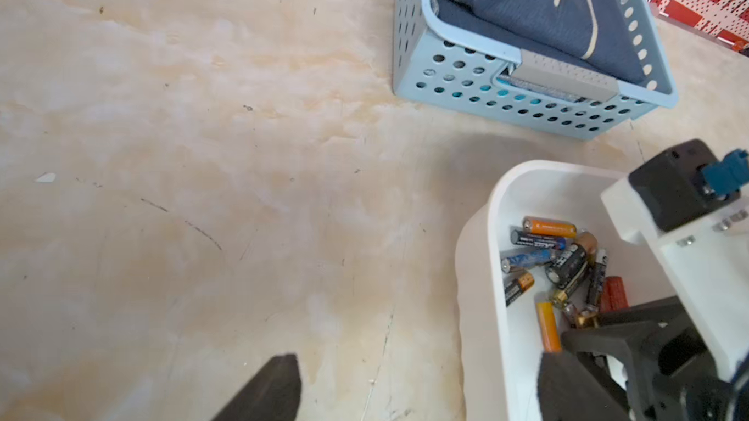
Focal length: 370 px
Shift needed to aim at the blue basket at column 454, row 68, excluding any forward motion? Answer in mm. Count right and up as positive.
24, 29
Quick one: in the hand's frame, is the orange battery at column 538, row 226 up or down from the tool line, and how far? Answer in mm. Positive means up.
-73
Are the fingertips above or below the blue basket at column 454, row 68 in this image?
below
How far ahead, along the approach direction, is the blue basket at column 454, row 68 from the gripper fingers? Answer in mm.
186
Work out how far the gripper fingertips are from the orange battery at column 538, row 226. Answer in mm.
198
